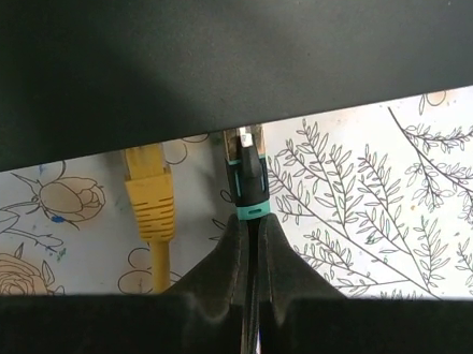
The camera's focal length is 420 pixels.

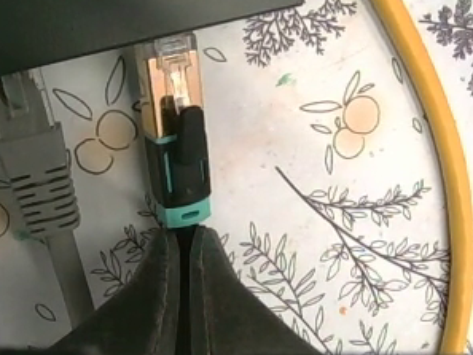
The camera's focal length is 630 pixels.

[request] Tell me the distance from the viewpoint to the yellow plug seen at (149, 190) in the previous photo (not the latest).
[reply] The depth is 120 millimetres.
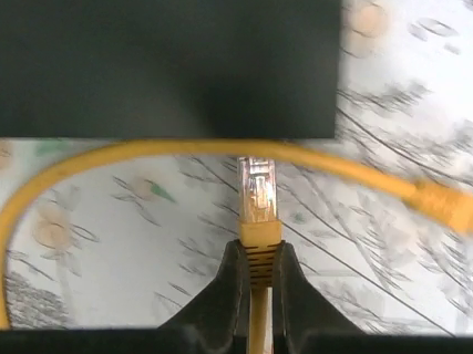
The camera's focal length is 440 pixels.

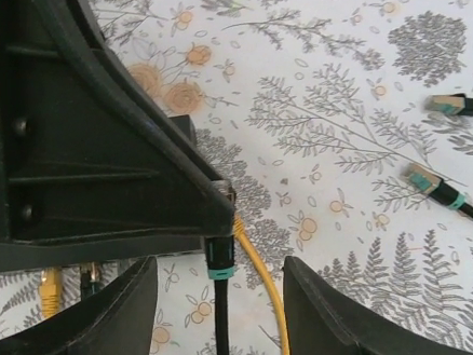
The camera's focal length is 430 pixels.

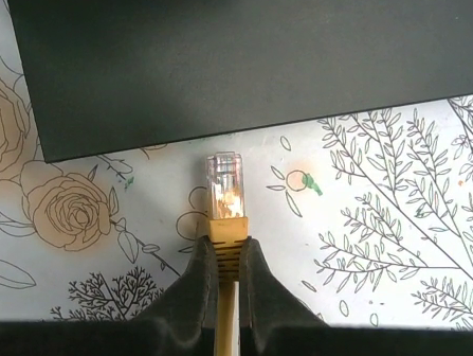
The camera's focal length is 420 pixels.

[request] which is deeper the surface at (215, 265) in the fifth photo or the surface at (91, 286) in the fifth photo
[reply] The surface at (91, 286) in the fifth photo is farther.
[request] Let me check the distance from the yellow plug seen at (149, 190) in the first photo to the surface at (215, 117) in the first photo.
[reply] Looks like 29 millimetres.
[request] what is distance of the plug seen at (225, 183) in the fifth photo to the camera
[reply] The plug seen at (225, 183) in the fifth photo sits about 138 millimetres away.
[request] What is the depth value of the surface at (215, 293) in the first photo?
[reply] I'd say 79 millimetres.
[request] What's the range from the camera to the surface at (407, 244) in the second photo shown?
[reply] I'd say 173 millimetres.
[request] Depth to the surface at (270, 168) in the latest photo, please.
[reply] Its depth is about 154 millimetres.
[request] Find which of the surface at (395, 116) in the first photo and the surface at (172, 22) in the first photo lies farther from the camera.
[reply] The surface at (395, 116) in the first photo lies farther out.
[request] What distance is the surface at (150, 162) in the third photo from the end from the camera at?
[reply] 155 millimetres from the camera.
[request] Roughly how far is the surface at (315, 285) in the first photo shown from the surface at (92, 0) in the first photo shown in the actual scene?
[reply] Roughly 76 millimetres.
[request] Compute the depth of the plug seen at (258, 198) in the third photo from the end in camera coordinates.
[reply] Its depth is about 139 millimetres.
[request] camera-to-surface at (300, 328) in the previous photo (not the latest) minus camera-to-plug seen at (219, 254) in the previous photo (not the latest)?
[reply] Roughly -61 millimetres.
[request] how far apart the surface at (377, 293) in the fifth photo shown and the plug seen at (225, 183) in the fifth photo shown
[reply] About 84 millimetres apart.
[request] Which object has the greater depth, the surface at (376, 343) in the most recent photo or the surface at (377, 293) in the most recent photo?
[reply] The surface at (377, 293) in the most recent photo, it's more distant.
